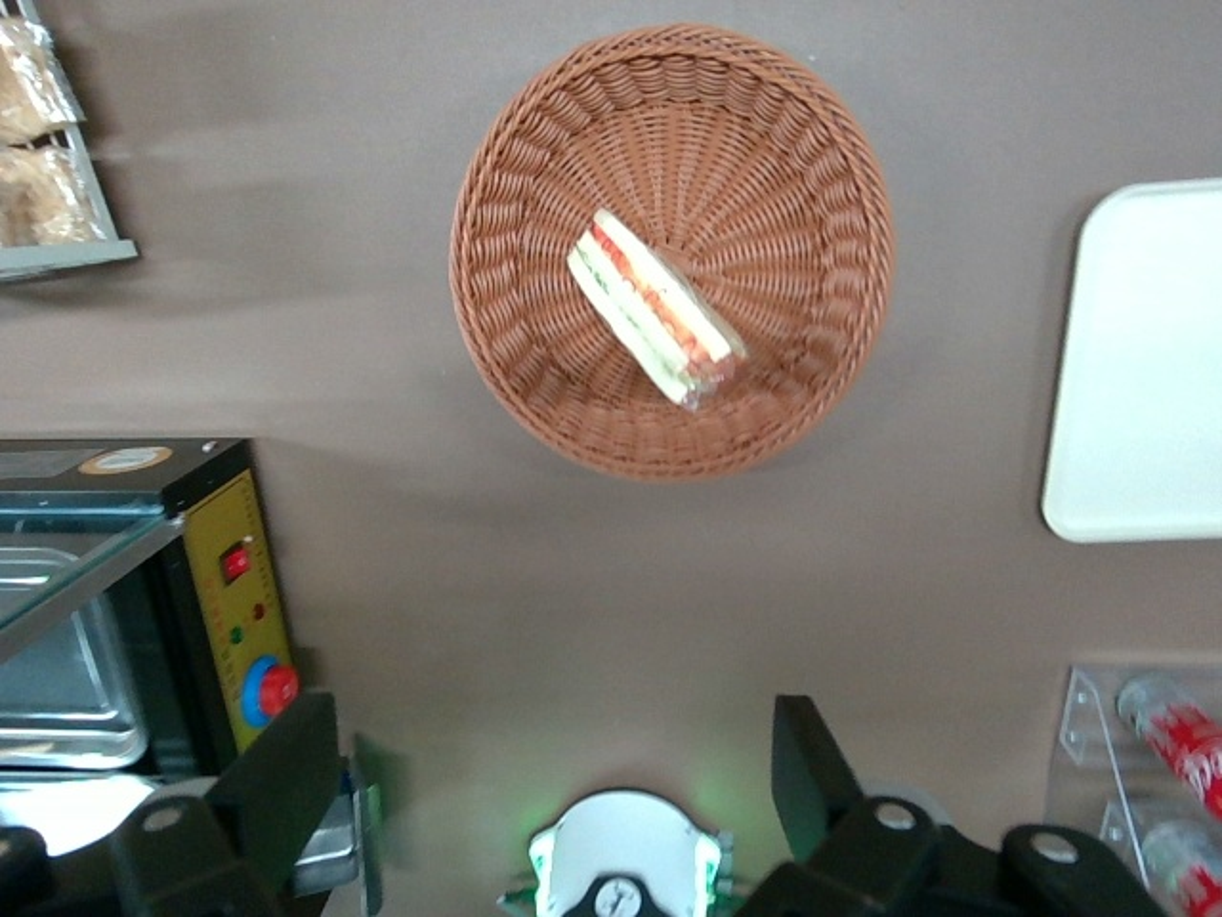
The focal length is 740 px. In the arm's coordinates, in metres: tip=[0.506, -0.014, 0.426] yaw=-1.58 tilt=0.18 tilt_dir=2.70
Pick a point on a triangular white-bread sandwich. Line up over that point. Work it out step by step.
Triangular white-bread sandwich: pixel (680, 342)
Where the gripper would land: (638, 359)
Gap right in the picture ≈ 0.030 m
Gap up in the picture ≈ 0.029 m
Picture right, in the arm's axes = (cos(yaw), sin(yaw)) = (cos(-1.58), sin(-1.58)) = (-0.009, -1.000)
Picture up, in the arm's axes = (-sin(yaw), cos(yaw)) = (1.000, -0.009)
Move = gap right × picture right + gap up × picture up = 0.030 × (-0.009, -1.000) + 0.029 × (1.000, -0.009) = (0.029, -0.030) m
Goal = tip + move = (0.506, -0.014) + (0.029, -0.030) = (0.535, -0.044) m
Length of the move = √(0.029² + (-0.030)²) = 0.042 m
Lined up already (within 0.02 m)? 0.042 ≥ 0.02, so no
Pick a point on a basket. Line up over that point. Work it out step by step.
Basket: pixel (684, 128)
Where the gripper would land: (638, 359)
Gap right in the picture ≈ 0.031 m
Gap up in the picture ≈ 0.157 m
Picture right, in the arm's axes = (cos(yaw), sin(yaw)) = (cos(-1.58), sin(-1.58)) = (-0.009, -1.000)
Picture up, in the arm's axes = (-sin(yaw), cos(yaw)) = (1.000, -0.009)
Move = gap right × picture right + gap up × picture up = 0.031 × (-0.009, -1.000) + 0.157 × (1.000, -0.009) = (0.157, -0.032) m
Goal = tip + move = (0.506, -0.014) + (0.157, -0.032) = (0.663, -0.046) m
Length of the move = √(0.157² + (-0.032)²) = 0.160 m
Lined up already (within 0.02 m)? 0.160 ≥ 0.02, so no
